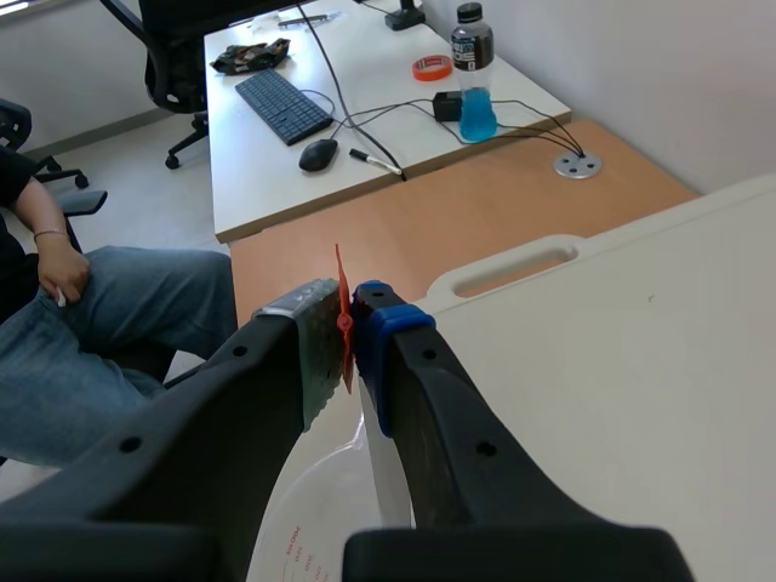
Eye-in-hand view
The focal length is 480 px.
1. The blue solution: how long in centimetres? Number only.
9.1
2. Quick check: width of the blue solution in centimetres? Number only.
5.7
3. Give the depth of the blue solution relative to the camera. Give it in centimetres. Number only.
85.1
